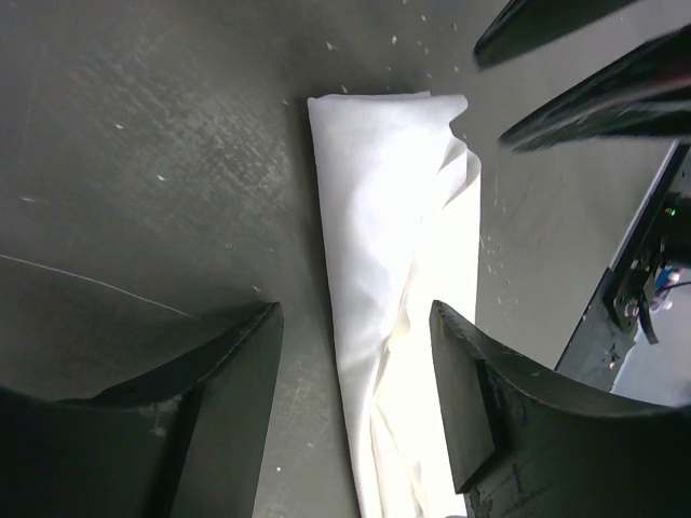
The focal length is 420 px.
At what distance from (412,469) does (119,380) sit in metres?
0.148

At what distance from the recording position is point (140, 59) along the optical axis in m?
0.110

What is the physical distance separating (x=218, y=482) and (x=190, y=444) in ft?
0.066

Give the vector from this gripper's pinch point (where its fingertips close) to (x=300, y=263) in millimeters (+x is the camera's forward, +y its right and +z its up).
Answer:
(6, -19, 18)

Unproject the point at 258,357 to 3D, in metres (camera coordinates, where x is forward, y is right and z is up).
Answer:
(0.115, -0.025, -0.027)

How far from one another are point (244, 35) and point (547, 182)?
0.200 meters

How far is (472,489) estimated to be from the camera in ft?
0.314

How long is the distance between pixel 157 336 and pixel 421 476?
0.153 m

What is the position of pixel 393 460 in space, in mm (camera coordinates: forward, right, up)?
(201, 20, -96)

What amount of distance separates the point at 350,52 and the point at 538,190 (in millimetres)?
153

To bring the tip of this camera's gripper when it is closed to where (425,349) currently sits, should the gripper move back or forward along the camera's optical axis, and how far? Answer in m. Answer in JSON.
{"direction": "forward", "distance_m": 0.048}

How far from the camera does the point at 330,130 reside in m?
0.133

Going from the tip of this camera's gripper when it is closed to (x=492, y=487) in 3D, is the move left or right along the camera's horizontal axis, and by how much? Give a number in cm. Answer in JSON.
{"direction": "right", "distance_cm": 2.6}

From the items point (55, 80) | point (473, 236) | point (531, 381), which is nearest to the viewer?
point (531, 381)

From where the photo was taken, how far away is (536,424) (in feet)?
0.200

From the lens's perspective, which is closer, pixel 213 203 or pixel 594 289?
pixel 213 203

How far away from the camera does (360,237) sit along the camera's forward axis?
0.483 feet

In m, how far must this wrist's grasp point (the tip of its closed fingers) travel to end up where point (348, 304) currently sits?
0.010

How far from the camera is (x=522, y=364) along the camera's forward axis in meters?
0.091

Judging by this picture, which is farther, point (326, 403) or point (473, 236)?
point (473, 236)

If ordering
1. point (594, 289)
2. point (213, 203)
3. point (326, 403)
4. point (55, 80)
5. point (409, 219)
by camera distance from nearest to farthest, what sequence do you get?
point (55, 80), point (213, 203), point (409, 219), point (326, 403), point (594, 289)

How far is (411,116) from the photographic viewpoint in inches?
5.48

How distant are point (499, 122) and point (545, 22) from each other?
0.079 meters

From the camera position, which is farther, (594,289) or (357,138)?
(594,289)

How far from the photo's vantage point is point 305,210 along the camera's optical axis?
5.98 inches

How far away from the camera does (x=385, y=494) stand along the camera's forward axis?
205mm

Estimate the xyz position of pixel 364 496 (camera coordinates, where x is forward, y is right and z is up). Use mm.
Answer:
(199, 6, -113)
